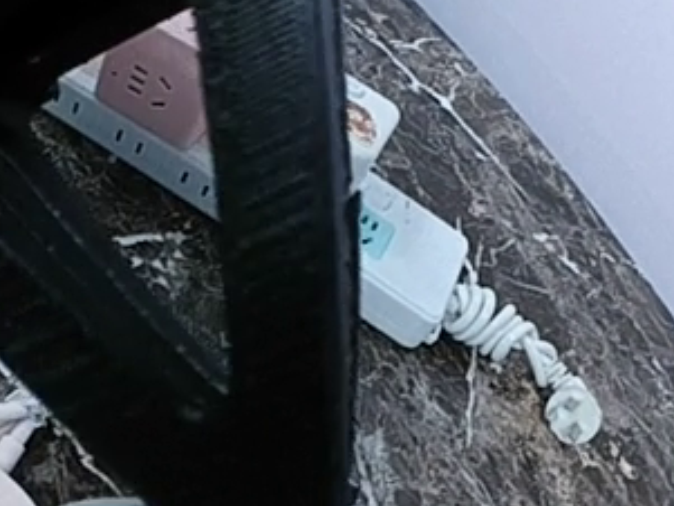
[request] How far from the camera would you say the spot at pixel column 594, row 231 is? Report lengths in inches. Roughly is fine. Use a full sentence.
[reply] From the lens, the spot at pixel column 594, row 231 is about 23 in away.
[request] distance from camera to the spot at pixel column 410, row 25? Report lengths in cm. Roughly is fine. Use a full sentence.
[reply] Relative to the camera, the spot at pixel column 410, row 25 sits at a depth of 66 cm.
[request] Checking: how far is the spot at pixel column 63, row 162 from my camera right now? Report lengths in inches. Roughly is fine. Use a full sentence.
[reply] The depth of the spot at pixel column 63, row 162 is 15 in.
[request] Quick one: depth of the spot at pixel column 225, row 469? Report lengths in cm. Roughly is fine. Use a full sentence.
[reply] The spot at pixel column 225, row 469 is at a depth of 7 cm.
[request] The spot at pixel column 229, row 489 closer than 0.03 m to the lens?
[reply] No
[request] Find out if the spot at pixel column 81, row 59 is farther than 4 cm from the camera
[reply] Yes
